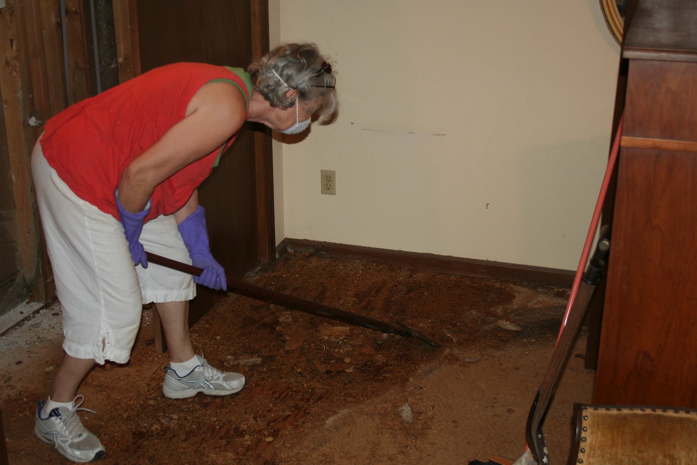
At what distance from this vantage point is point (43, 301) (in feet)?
8.53

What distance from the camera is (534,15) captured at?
2.62 metres

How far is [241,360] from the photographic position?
232cm

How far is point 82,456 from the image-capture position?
1762mm

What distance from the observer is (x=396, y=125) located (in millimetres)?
2969

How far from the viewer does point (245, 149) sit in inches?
113

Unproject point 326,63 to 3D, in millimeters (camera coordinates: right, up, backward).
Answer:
(-59, 451, -1671)

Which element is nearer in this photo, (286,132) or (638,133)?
(638,133)

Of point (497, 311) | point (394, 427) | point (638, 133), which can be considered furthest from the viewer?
point (497, 311)

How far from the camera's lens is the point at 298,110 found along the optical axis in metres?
1.69

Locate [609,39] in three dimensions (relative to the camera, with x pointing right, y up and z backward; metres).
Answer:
(1.07, 0.79, -2.55)

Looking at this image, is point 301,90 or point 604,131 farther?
point 604,131

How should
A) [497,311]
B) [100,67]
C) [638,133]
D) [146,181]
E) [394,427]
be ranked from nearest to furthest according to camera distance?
1. [638,133]
2. [146,181]
3. [394,427]
4. [100,67]
5. [497,311]

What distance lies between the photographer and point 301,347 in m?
2.41

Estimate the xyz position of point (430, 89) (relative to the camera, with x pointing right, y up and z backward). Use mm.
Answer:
(376, 654, -2865)

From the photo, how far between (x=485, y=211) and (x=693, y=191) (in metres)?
1.76

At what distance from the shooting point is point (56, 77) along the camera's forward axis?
226 centimetres

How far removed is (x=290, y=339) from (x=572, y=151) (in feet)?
4.84

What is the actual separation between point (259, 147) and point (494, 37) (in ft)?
3.84

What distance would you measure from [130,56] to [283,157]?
1268 millimetres

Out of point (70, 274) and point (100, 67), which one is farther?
point (100, 67)

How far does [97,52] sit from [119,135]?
0.88 meters

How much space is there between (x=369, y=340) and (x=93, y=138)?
52.4 inches
